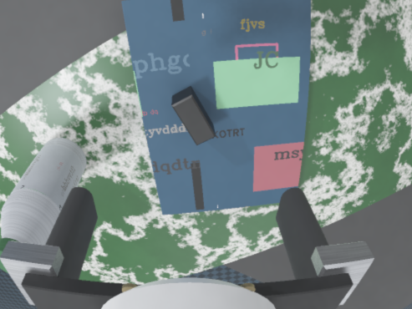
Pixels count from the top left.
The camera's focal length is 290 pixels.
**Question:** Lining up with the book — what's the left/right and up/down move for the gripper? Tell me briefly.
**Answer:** Shift 41 millimeters to the right and 15 millimeters up.

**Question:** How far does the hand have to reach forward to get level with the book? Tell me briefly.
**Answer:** Approximately 135 millimeters.

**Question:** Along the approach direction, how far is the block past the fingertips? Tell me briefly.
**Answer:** Roughly 110 millimeters ahead of the tips.

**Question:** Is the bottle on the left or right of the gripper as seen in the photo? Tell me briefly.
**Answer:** Left for the bottle.

